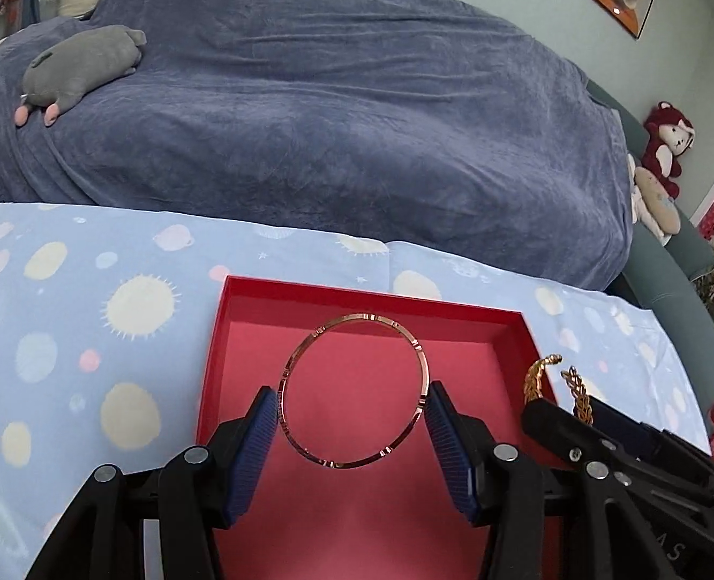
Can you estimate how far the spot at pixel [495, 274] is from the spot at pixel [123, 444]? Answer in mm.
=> Straight line: 408 mm.
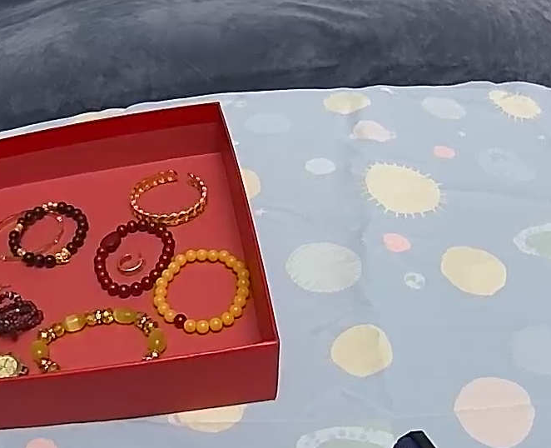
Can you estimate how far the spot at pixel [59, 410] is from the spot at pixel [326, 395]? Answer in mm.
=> Straight line: 140 mm.
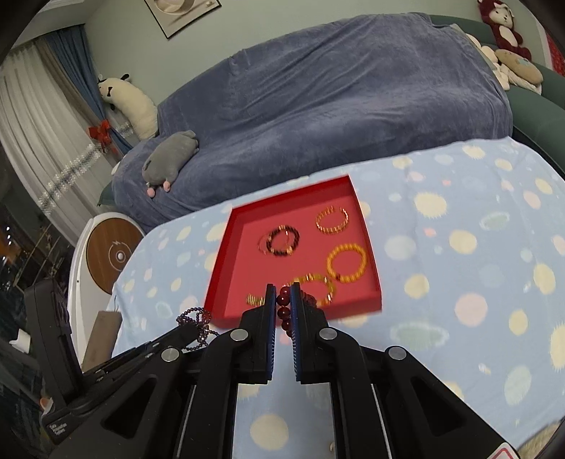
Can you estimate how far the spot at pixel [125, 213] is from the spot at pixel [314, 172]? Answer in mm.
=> Straight line: 1139 mm.
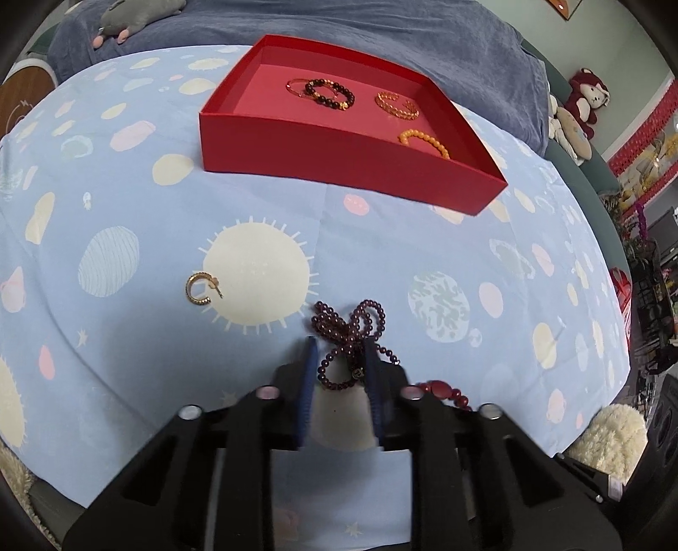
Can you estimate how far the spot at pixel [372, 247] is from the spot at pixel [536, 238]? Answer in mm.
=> Straight line: 250 mm.
